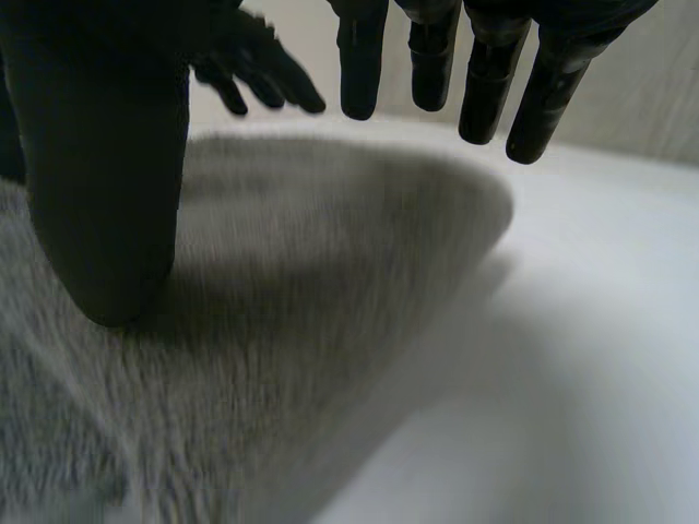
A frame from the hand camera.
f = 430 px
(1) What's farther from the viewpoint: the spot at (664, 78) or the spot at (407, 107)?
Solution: The spot at (407, 107).
